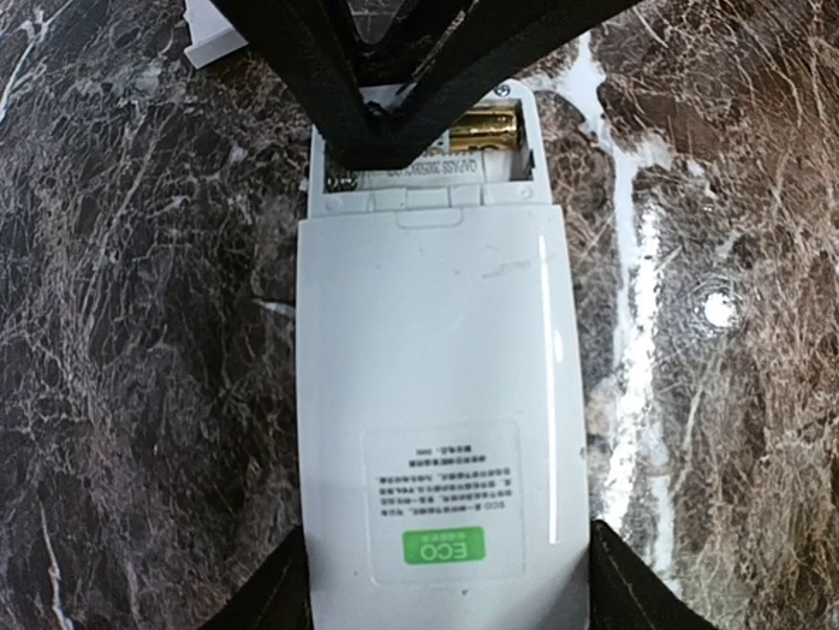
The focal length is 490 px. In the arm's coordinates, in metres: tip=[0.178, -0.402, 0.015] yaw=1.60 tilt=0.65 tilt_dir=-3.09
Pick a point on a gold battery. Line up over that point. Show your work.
Gold battery: pixel (485, 128)
Where the gripper would land: (452, 549)
Error right in the picture ~ 0.010 m
Error up in the picture ~ 0.090 m
Picture right, in the arm's axes = (cos(yaw), sin(yaw)) = (cos(1.60), sin(1.60)) = (-0.029, 1.000)
Picture up, in the arm's axes = (-sin(yaw), cos(yaw)) = (-1.000, -0.029)
Move = error right * picture right + error up * picture up = 0.010 * (-0.029, 1.000) + 0.090 * (-1.000, -0.029) = (-0.090, 0.007) m
New position = tip + move = (0.178, -0.402) + (-0.090, 0.007) = (0.088, -0.395) m
Distance to move = sqrt((-0.090)**2 + 0.007**2) = 0.090 m
Lined up to begin with (within 0.02 m)? 0.090 >= 0.02, so no
